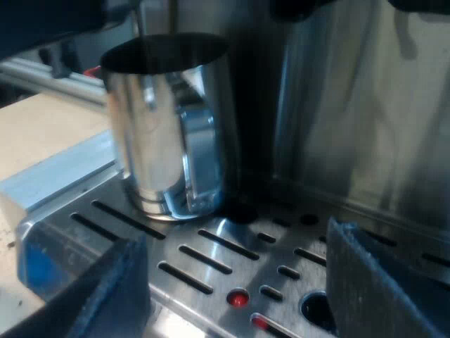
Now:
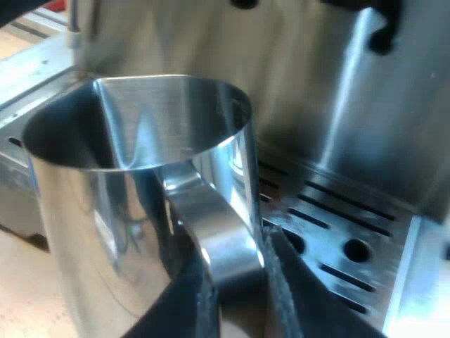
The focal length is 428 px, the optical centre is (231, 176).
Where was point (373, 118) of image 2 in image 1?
out of view
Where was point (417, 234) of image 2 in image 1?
out of view
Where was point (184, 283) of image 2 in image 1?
on the gripper
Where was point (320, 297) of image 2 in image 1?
on the gripper
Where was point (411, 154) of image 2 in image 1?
out of view
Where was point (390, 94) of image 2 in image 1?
out of view
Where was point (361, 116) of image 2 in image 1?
out of view
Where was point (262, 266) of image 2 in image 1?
moved
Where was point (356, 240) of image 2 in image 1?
out of view
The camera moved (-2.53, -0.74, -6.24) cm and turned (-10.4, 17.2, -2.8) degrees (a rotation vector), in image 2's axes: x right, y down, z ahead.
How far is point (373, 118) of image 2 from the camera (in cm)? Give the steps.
In image 1: out of view, so can't triangulate
Estimated depth ≈ 28.1 cm
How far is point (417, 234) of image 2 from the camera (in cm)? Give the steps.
In image 1: out of view, so can't triangulate
Estimated depth ≈ 28.9 cm
